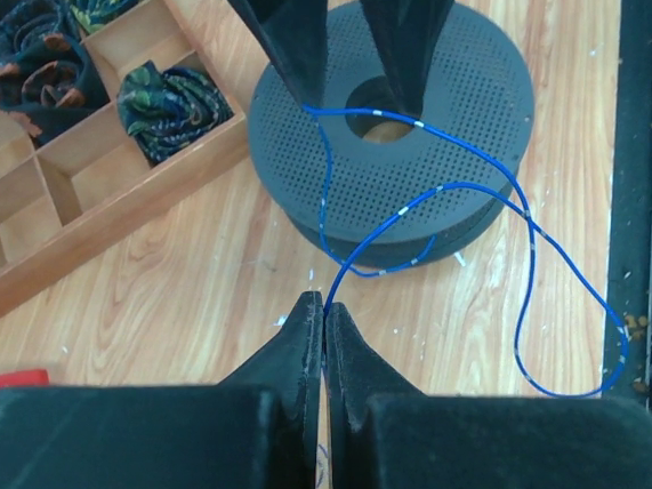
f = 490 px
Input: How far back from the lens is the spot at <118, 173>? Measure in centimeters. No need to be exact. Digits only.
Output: 45
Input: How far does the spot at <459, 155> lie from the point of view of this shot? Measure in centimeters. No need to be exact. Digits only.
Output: 32
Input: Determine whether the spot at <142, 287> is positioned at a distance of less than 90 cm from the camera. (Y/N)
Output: Y
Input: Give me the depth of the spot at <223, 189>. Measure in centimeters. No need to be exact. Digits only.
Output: 43
